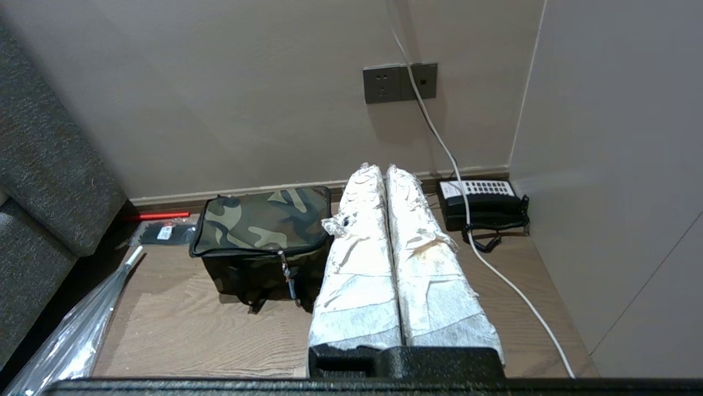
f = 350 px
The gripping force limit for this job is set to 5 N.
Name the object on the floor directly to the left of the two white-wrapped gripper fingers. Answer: A camouflage bag
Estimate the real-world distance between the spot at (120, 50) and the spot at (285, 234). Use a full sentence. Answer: The real-world distance between the spot at (120, 50) and the spot at (285, 234) is approximately 0.559 meters.
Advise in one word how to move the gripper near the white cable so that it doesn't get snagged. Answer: Slowly
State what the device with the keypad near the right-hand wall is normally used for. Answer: It is normally used for making and receiving phone calls.
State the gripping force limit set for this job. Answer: The gripping force limit is set to 5 N.
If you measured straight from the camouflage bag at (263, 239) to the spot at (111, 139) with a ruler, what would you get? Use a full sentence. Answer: The straight-line distance between the camouflage bag at (263, 239) and the spot at (111, 139) is 0.541 meters.
